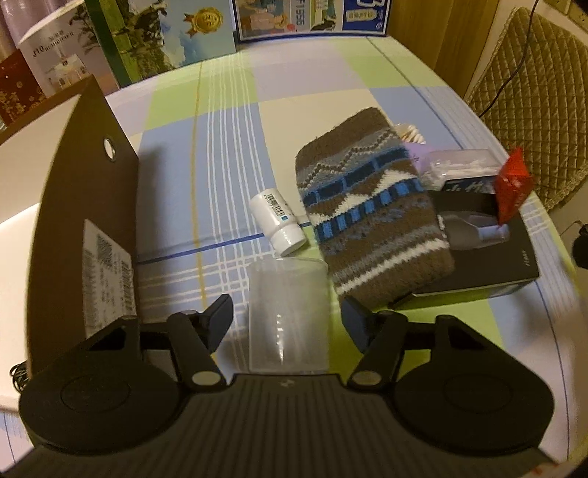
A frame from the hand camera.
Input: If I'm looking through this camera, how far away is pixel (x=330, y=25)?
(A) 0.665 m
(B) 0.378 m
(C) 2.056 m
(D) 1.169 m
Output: (B) 0.378 m
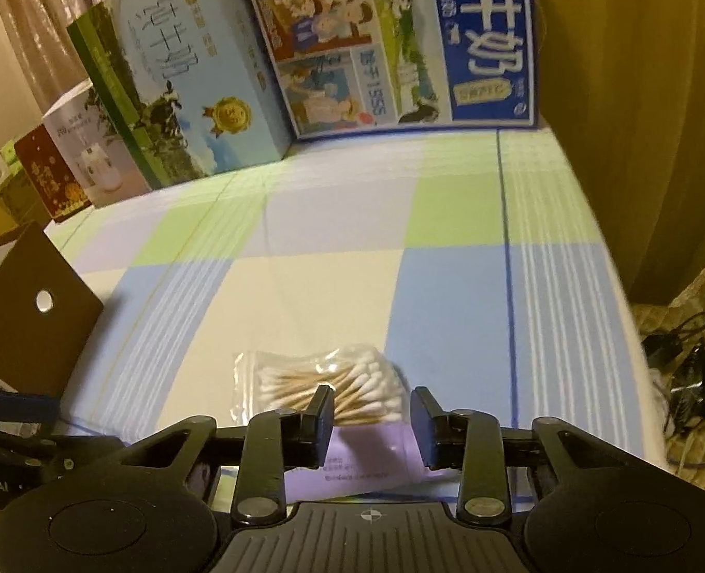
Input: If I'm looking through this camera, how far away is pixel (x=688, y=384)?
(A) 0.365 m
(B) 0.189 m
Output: (A) 0.365 m
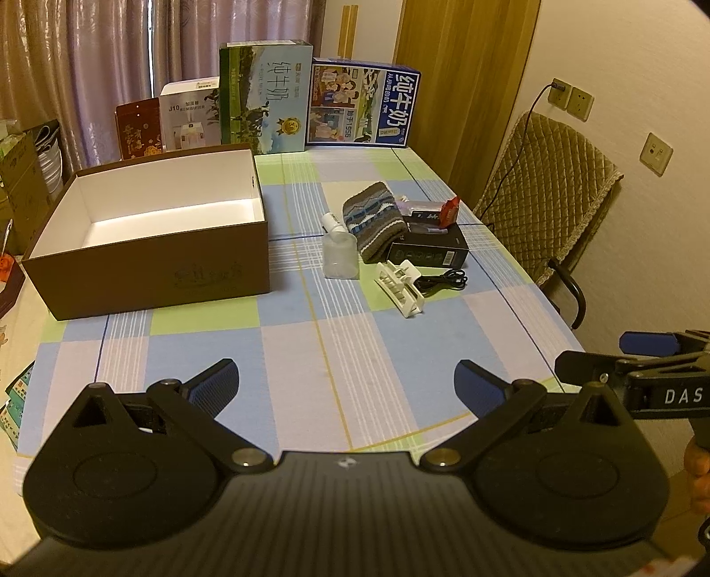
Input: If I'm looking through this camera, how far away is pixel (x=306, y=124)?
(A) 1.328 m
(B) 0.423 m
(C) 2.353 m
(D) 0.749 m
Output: (D) 0.749 m
